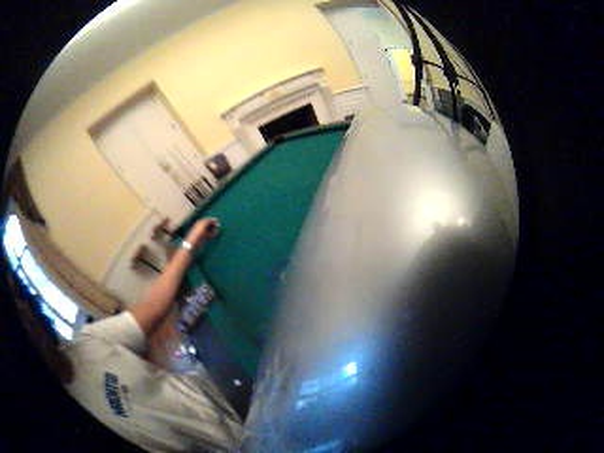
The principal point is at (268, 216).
Query: Depth of point [240, 153] from the viewer?
Result: 2.544m
Query: Depth of point [223, 201] from the viewer?
Result: 0.917m
Query: Depth of point [291, 138] from the viewer?
Result: 1.145m
Query: Depth of point [268, 151] from the viewer?
Result: 1.187m
Query: Depth of point [231, 146] from the viewer?
Result: 2.434m
